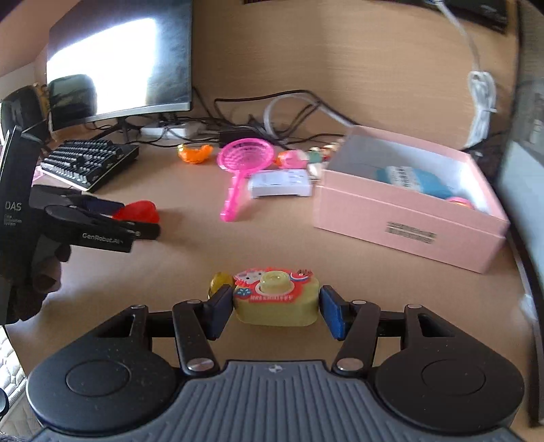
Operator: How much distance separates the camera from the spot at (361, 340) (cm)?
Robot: 6.9 centimeters
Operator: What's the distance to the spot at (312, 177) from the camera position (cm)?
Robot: 33.8 centimeters
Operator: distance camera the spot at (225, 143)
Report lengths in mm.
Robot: 465 millimeters
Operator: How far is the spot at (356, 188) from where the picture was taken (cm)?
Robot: 22.5 centimeters
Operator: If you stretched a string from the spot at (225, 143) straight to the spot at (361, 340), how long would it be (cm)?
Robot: 46.2 centimeters
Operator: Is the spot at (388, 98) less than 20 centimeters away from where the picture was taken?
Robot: no
